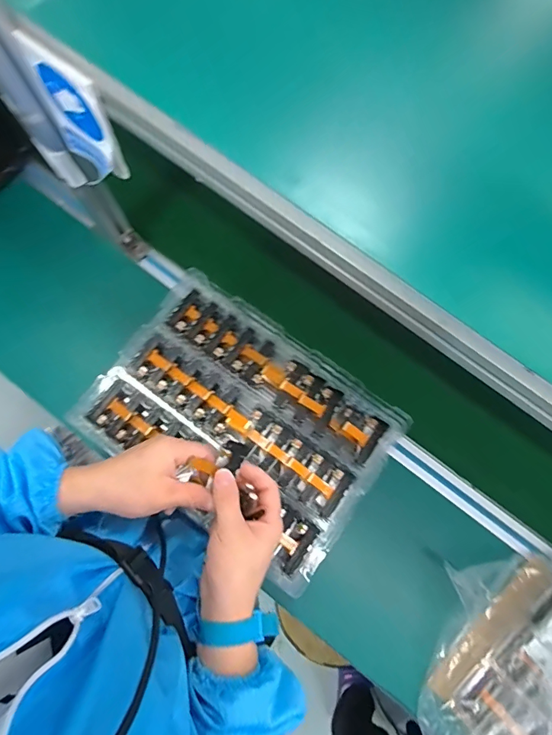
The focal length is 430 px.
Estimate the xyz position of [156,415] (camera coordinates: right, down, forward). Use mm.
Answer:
(-164, 66, 583)

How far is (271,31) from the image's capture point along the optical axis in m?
0.76

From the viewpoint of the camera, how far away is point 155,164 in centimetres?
80.9

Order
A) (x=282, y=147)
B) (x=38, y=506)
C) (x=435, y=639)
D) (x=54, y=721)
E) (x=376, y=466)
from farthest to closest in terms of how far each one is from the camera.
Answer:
(x=282, y=147) > (x=435, y=639) > (x=376, y=466) > (x=38, y=506) > (x=54, y=721)

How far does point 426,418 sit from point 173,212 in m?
0.65

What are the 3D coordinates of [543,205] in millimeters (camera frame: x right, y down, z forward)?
(483, -293, 769)

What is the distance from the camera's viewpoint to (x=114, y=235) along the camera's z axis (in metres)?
0.77

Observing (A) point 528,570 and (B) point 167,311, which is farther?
(A) point 528,570

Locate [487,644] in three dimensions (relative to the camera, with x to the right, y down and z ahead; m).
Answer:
(0.329, 0.432, 0.663)

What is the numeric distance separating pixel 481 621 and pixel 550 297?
56.7 cm

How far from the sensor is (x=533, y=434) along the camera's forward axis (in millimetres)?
693

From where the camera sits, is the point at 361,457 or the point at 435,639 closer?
the point at 361,457

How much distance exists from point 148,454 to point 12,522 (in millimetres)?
128

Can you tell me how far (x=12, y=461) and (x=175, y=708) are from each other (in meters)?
0.25

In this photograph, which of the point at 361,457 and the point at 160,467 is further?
the point at 361,457

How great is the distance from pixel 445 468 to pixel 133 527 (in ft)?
1.75

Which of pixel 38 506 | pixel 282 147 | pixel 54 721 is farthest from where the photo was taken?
pixel 282 147

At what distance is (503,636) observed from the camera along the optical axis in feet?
2.19

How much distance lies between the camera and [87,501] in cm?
41.5

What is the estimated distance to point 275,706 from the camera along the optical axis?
386 millimetres

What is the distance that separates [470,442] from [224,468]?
1.619 ft

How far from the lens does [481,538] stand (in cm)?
68.8

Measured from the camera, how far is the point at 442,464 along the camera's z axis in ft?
2.47
